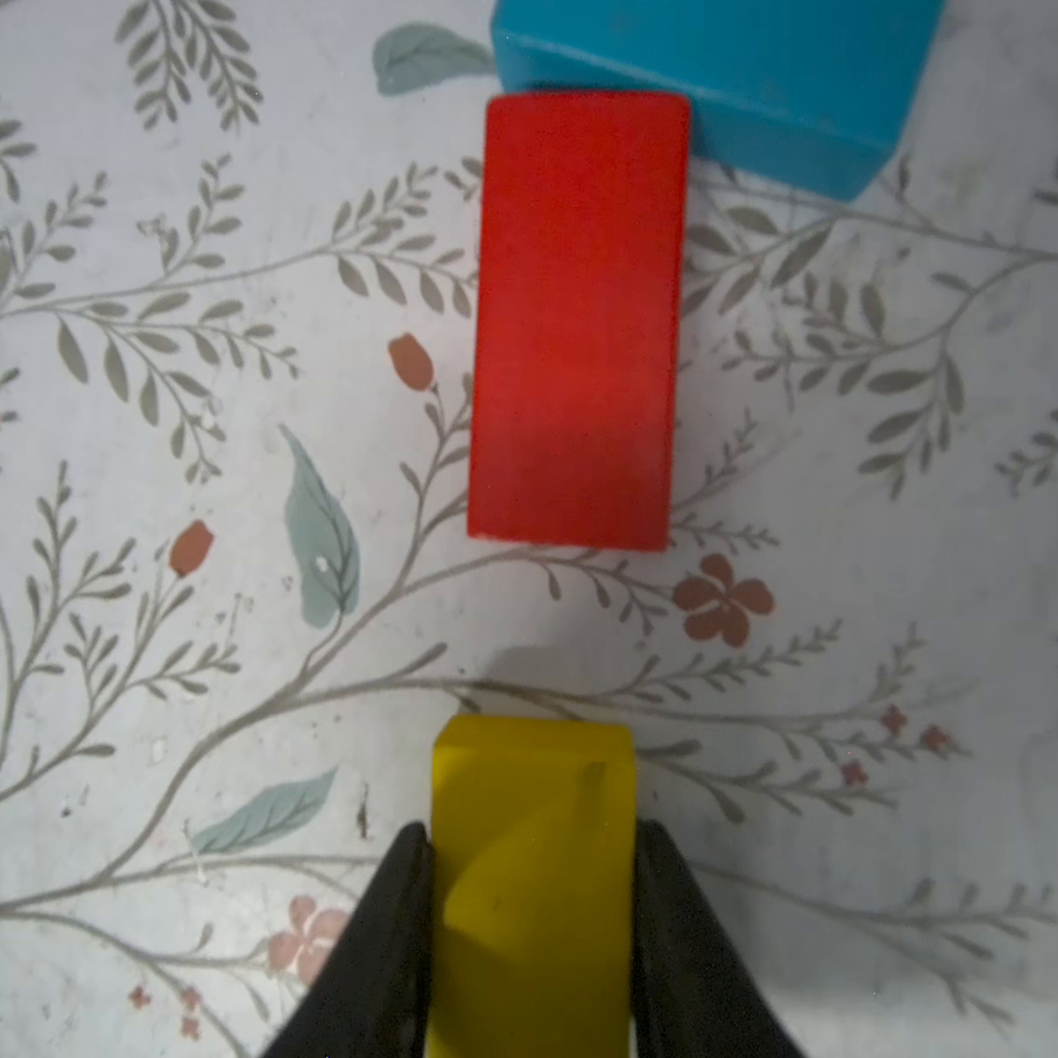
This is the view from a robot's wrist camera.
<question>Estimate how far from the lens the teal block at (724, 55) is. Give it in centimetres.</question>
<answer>8.2 centimetres</answer>
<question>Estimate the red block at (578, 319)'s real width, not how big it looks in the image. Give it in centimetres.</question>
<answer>2.9 centimetres</answer>
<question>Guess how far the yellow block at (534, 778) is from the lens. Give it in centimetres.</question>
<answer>8.2 centimetres</answer>
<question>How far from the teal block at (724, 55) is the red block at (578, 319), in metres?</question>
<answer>0.039 metres</answer>
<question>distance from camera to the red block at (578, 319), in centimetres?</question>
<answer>8.5 centimetres</answer>
